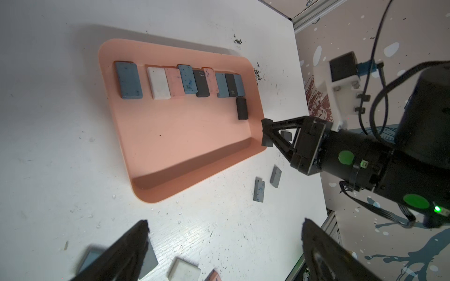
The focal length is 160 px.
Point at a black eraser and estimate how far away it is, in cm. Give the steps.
Location: (241, 102)
Edge pixels: (240, 97), (243, 119)
Apparent span = √((243 − 240)² + (119 − 97)²) = 22 px
Actual span ≈ 4.7 cm
Distance from the camera = focal length × actual span ÷ apparent span = 160 × 4.7 ÷ 22 = 34.2 cm
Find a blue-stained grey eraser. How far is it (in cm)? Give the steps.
Location: (127, 68)
Edge pixels: (125, 62), (132, 98)
Apparent span = √((132 − 125)² + (98 − 62)²) = 37 px
Actual span ≈ 4.7 cm
Distance from the camera = focal length × actual span ÷ apparent span = 160 × 4.7 ÷ 37 = 20.3 cm
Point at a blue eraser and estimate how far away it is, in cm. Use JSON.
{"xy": [186, 72], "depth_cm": 26.7}
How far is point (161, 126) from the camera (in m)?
0.240
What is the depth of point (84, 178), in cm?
18.1
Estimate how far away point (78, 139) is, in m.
0.181
